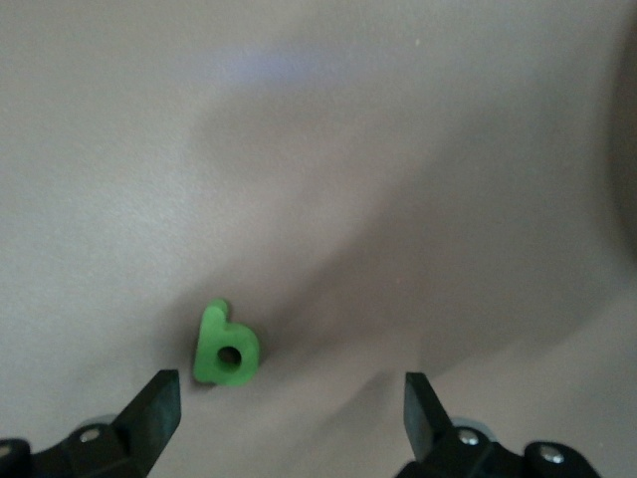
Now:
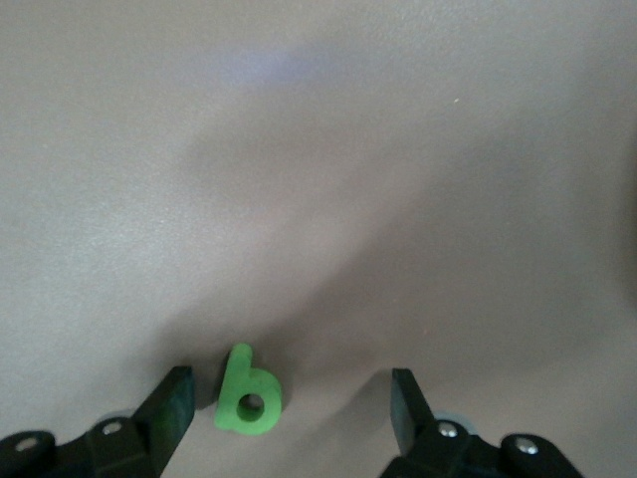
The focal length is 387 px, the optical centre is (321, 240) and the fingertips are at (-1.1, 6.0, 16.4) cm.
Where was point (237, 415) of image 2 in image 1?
[215, 367]
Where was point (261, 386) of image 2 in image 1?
[237, 339]
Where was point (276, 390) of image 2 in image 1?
[252, 343]
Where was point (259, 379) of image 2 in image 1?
[234, 333]
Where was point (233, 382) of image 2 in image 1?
[209, 336]
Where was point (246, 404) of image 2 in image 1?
[223, 356]
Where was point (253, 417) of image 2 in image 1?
[231, 369]
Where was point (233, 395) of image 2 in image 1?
[210, 348]
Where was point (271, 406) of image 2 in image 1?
[248, 358]
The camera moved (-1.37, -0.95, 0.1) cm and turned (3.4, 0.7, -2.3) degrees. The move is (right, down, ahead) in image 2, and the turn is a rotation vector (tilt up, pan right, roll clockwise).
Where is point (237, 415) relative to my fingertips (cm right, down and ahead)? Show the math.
Same point in image 1: (215, 367)
Lens distortion: small
Without the rotation = (215, 367) rotated by (-3.4, -0.7, 2.3) degrees = (202, 389)
Shift in x = 202 - 237 = -35 px
Pixels from centre = 202 - 321 = -119 px
Depth = (focal length * move right - pixels from centre * move ahead) / shift = (387 * (-1.37) - (-119) * 0.1) / (-35) = (-530.19 - (-11.9)) / (-35) = -518.29 / (-35) = 14.8 cm
Right of the camera = (x - centre x) * depth / focal length = (237 - 321) * 14.8 / 387 = -3.2 cm
Down from the camera = (y - centre y) * depth / focal length = (415 - 240) * 14.8 / 387 = 6.7 cm
Offset = (right, down, depth) - fingertips = (-3.2, 6.7, 14.8) - (-1.1, 6.0, 16.4) = (-2.1, 0.7, -1.6) cm
Between the fingers? maybe
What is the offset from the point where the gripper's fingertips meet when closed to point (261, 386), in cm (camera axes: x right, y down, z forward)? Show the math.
Same point in image 1: (237, 339)
Lens distortion: small
Without the rotation = (237, 339) rotated by (-3.4, -0.7, 2.3) degrees = (226, 361)
Shift in x = 226 - 261 = -35 px
Pixels from centre = 226 - 321 = -95 px
Depth = (focal length * move right - pixels from centre * move ahead) / shift = (387 * (-1.37) - (-95) * 0.1) / (-35) = (-530.19 - (-9.5)) / (-35) = -520.69 / (-35) = 14.9 cm
Right of the camera = (x - centre x) * depth / focal length = (261 - 321) * 14.9 / 387 = -2.3 cm
Down from the camera = (y - centre y) * depth / focal length = (386 - 240) * 14.9 / 387 = 5.6 cm
Offset = (right, down, depth) - fingertips = (-2.3, 5.6, 14.9) - (-1.1, 6.0, 16.4) = (-1.2, -0.4, -1.5) cm
Between the fingers? yes
